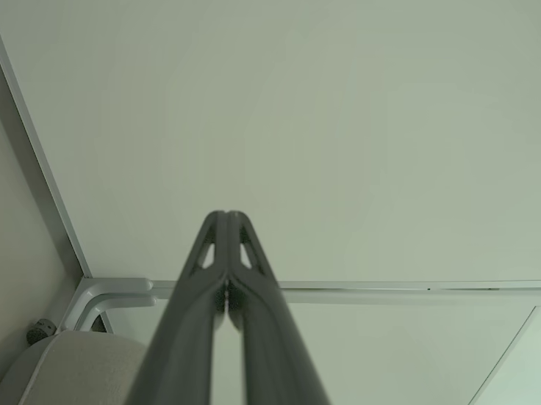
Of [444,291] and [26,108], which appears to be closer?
[26,108]

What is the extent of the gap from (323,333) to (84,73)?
87.4cm

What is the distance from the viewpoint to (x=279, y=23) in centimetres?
55.9

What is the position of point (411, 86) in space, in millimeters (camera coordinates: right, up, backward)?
(229, 190, -624)

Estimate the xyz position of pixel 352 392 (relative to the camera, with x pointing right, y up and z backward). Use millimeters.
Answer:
(265, -620, -1204)

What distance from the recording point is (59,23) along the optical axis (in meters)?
0.529

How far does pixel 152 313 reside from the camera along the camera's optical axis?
0.966 m

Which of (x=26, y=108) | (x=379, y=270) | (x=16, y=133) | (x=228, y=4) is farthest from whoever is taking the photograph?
(x=379, y=270)

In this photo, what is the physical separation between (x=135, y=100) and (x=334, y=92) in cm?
34.5

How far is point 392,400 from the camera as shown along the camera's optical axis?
4.048 ft

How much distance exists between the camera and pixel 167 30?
551 millimetres

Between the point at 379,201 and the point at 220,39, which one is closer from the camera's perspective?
the point at 220,39

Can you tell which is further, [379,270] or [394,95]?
[379,270]

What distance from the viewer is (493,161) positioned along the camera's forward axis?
2.335ft

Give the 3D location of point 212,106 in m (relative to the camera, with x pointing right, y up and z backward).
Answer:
(-0.101, 0.171, -0.631)

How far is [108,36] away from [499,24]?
1.964ft

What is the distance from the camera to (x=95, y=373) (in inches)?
23.17

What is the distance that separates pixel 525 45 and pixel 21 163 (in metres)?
0.933

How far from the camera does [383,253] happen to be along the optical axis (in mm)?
857

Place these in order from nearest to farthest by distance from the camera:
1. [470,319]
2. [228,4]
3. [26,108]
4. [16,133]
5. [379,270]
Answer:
1. [228,4]
2. [26,108]
3. [16,133]
4. [379,270]
5. [470,319]

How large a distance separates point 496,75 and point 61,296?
1.023 meters

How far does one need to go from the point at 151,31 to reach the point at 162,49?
0.032 m

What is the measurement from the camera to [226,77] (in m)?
0.602
